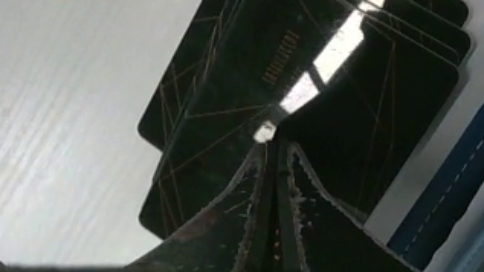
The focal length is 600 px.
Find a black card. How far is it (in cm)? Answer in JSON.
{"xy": [301, 51], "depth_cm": 14.9}
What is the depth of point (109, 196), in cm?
17.7
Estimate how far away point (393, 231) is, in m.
0.149
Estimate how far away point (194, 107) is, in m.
0.161
